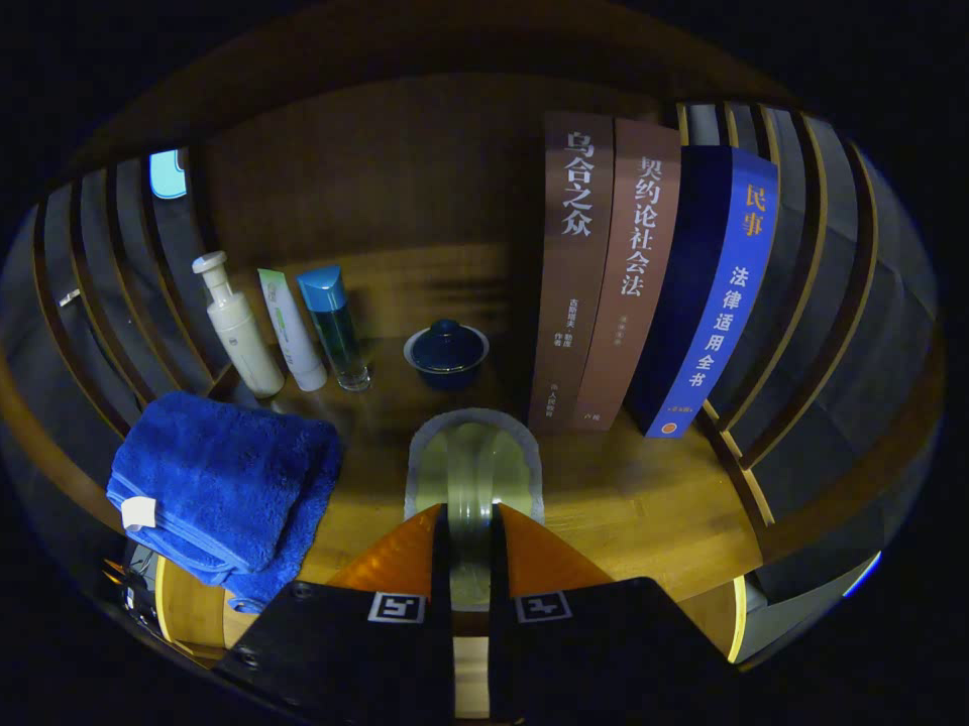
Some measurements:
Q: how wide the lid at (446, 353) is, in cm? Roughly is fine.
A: 7 cm
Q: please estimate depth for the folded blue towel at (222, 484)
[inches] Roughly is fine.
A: 6 in
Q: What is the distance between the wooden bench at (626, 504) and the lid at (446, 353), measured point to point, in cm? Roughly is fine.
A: 21 cm
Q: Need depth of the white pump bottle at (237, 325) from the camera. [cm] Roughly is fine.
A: 25 cm
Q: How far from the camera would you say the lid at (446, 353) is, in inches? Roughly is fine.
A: 11 in
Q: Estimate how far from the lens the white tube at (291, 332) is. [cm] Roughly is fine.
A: 27 cm
